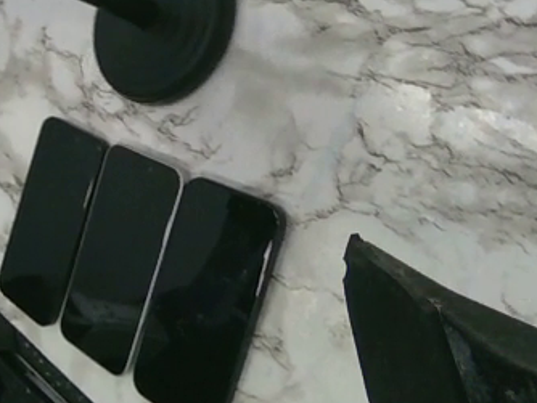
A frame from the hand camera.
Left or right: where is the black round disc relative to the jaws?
left
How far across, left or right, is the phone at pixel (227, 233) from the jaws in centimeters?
3.0 cm to the right
